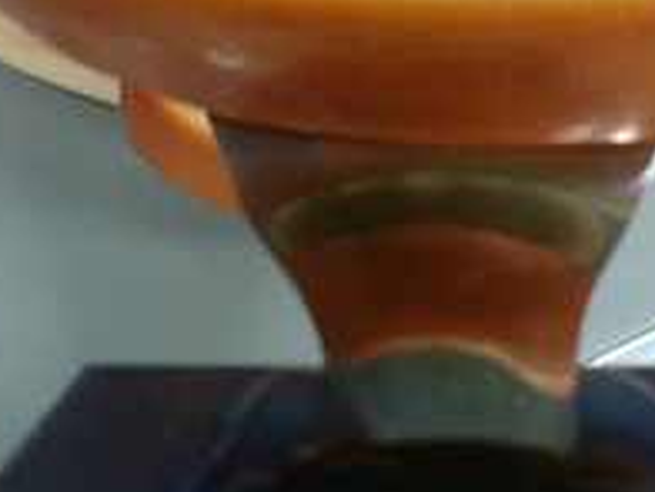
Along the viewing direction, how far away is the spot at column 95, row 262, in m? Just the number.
0.185
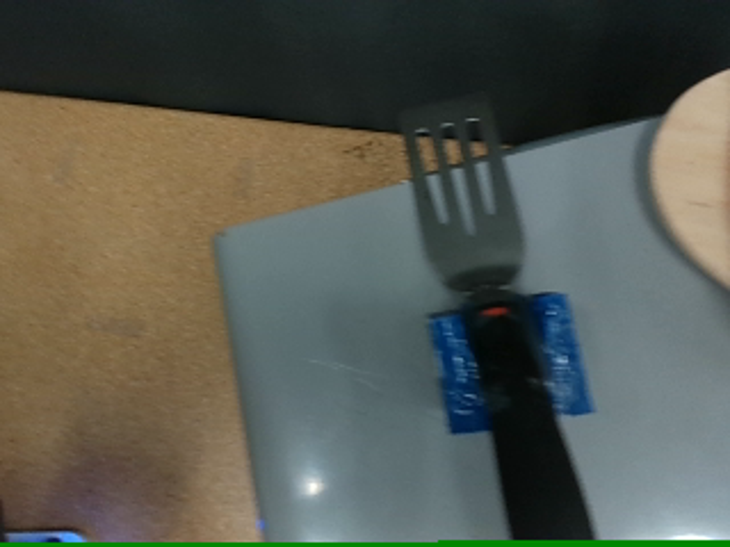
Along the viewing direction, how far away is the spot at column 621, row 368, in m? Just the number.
0.275
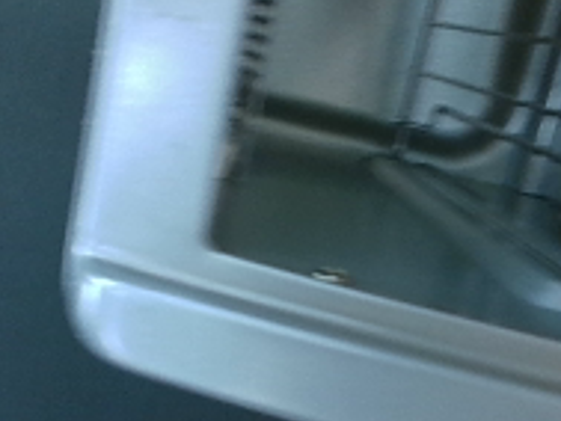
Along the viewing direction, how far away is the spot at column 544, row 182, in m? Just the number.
0.360
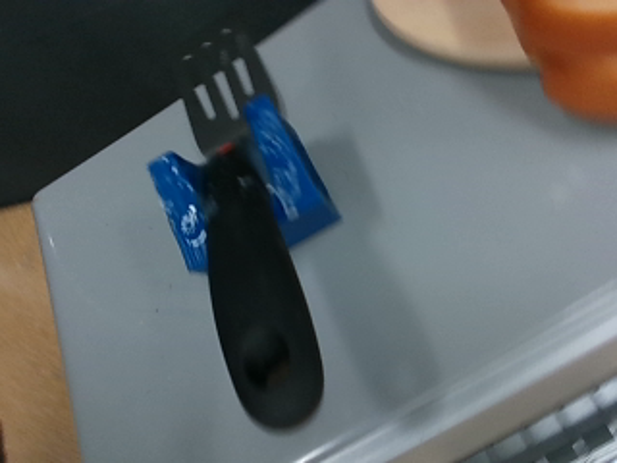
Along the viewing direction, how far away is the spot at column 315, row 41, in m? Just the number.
0.262
